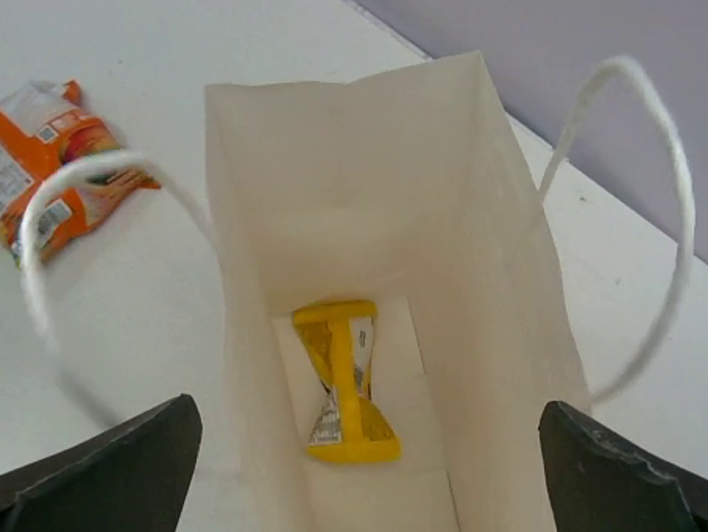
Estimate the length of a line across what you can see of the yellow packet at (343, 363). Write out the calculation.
Physical size ≈ 11.5 cm
Edges: (337, 303), (354, 461)
Size in the image = √((354 - 337)² + (461 - 303)²) = 159 px
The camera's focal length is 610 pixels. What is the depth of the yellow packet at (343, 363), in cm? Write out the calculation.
Depth = focal length · physical size / size in the image = 610 · 11.5 / 159 = 44.1 cm
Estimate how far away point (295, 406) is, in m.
0.45
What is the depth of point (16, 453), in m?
0.44
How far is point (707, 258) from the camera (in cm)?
53.0
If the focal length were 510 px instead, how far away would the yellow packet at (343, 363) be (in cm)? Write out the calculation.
Depth = focal length · physical size / size in the image = 510 · 11.5 / 159 = 36.9 cm
